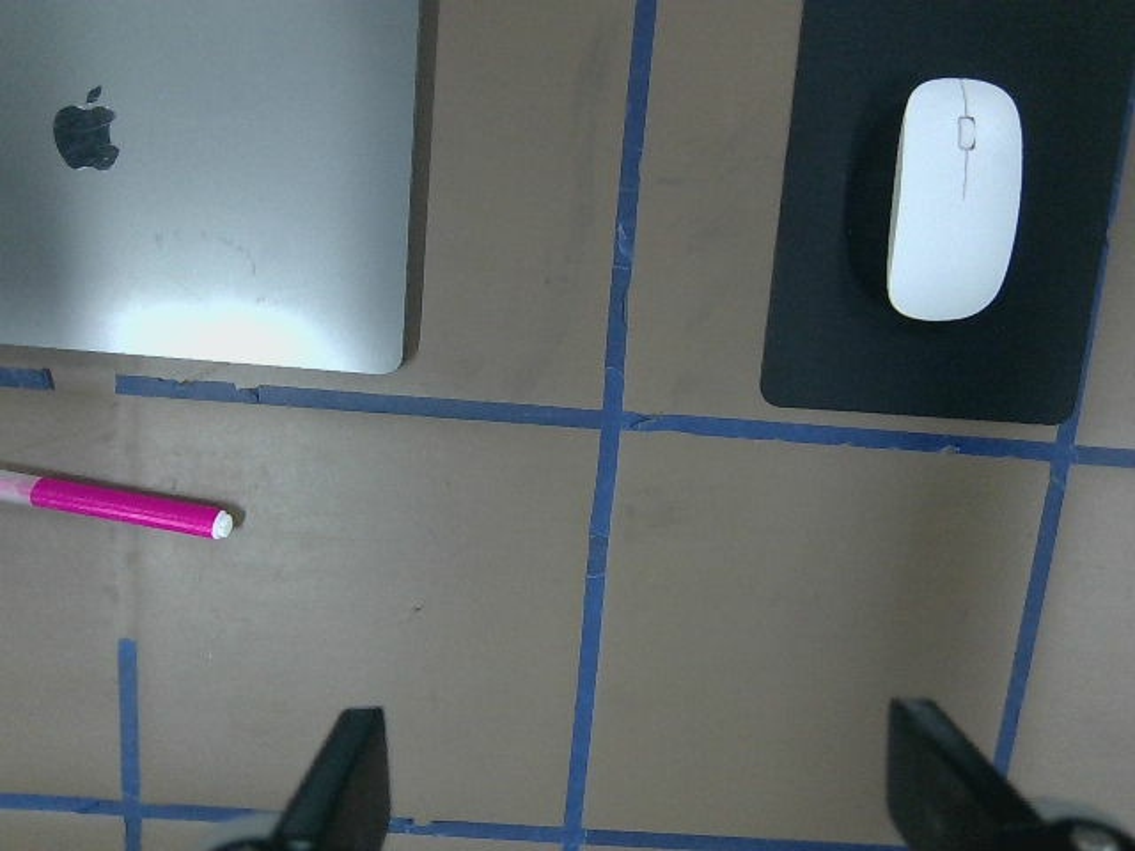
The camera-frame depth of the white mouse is 38.1 cm.
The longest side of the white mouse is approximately 11.3 cm.
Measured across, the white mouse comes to 6.1 cm.
